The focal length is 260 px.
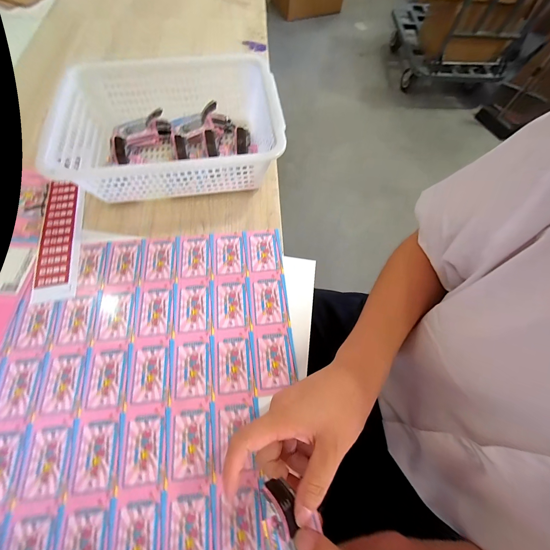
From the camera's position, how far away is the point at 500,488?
24.4 cm

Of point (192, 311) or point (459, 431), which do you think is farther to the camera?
point (192, 311)

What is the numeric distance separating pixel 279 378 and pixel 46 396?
296mm

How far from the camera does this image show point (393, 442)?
1.245 ft

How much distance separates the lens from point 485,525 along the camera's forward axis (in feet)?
0.911

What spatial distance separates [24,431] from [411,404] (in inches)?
19.14

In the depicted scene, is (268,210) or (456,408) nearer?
(456,408)

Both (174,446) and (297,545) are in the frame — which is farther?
(174,446)

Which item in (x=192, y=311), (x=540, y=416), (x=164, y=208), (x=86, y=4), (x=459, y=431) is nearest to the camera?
(x=540, y=416)

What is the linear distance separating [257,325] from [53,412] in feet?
0.897

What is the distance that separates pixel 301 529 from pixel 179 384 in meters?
0.203

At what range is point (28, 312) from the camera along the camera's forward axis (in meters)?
0.376

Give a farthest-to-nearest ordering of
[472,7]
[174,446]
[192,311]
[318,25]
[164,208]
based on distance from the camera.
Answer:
1. [318,25]
2. [472,7]
3. [164,208]
4. [192,311]
5. [174,446]

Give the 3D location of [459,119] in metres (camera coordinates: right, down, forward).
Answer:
(1.206, -1.019, 1.701)

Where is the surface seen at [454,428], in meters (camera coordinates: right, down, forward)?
(0.193, 0.166, 0.280)

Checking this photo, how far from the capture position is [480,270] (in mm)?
230

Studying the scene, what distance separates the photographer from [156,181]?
0.401 metres

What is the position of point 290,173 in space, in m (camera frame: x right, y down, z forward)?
(0.088, -0.563, 1.440)

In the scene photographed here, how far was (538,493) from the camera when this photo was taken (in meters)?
0.209

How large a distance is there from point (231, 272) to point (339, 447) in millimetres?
266

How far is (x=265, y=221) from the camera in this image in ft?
1.473

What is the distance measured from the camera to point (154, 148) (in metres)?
0.504

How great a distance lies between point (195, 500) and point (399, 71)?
2629mm
